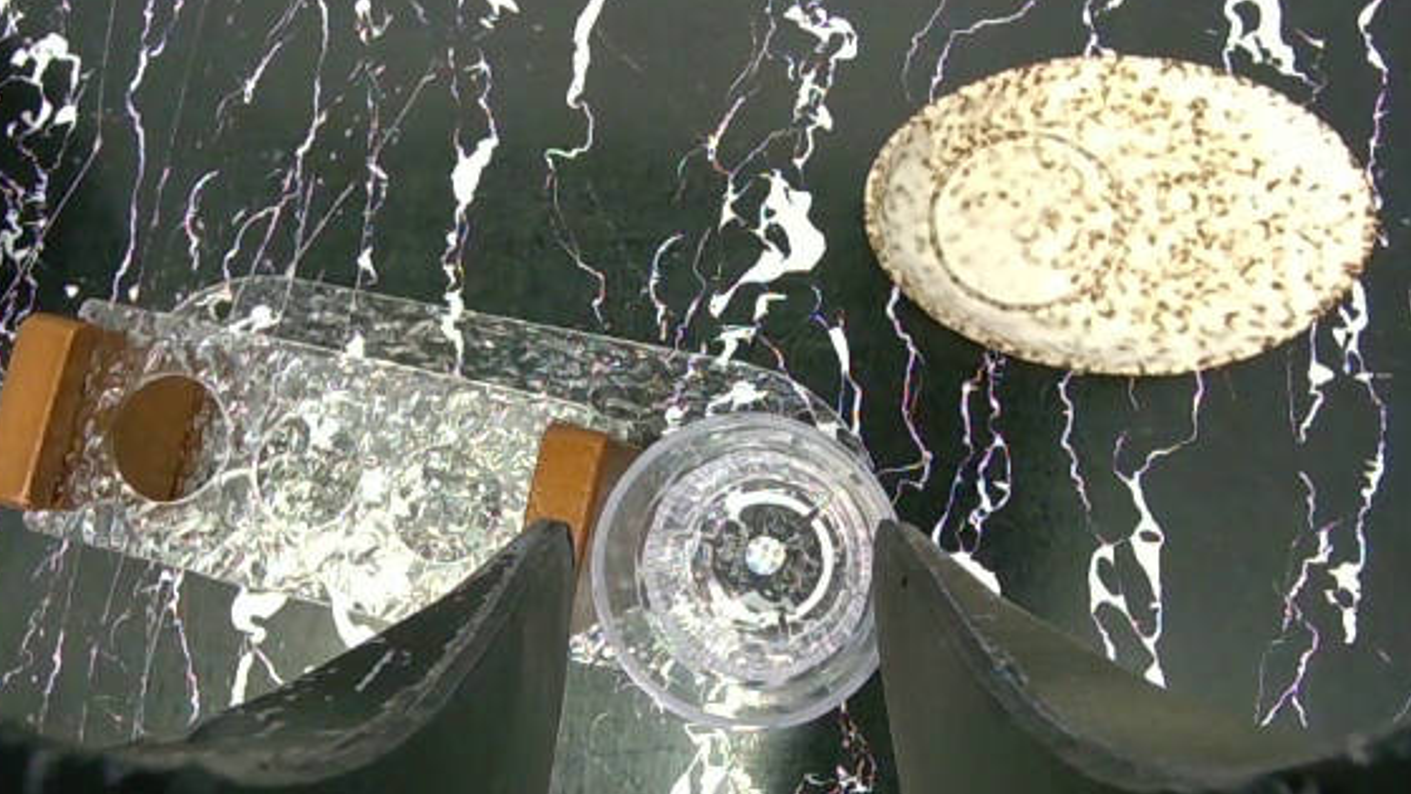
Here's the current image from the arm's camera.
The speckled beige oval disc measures 11.5 centimetres across.
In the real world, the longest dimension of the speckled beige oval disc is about 17.5 centimetres.
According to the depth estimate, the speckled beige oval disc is 35.1 centimetres from the camera.
